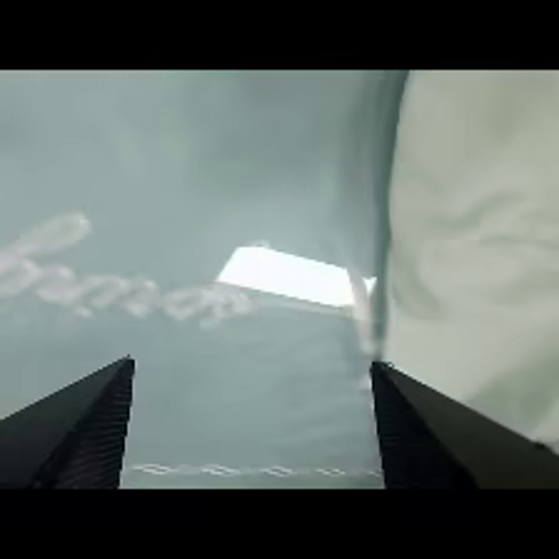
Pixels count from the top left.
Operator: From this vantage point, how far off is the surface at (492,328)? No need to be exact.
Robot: approximately 309 mm
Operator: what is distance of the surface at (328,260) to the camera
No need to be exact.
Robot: approximately 253 mm
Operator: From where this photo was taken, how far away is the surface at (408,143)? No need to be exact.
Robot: approximately 222 mm
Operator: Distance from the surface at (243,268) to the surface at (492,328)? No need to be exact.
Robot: approximately 145 mm
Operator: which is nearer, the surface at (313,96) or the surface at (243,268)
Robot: the surface at (313,96)
